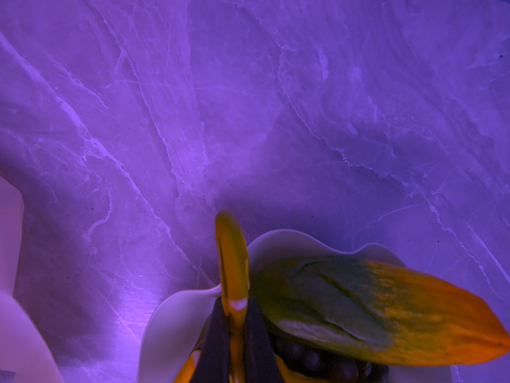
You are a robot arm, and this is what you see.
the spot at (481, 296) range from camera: 24.9 cm
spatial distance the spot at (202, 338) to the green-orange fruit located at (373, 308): 12.1 cm
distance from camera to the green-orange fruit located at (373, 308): 10.3 cm
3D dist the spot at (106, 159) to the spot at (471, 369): 42.5 cm
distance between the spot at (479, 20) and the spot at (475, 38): 1.5 cm
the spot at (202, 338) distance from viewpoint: 16.0 cm
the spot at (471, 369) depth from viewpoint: 25.9 cm
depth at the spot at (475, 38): 21.2 cm
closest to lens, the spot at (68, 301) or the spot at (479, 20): the spot at (68, 301)
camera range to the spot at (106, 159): 15.9 cm
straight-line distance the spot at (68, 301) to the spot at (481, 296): 40.4 cm
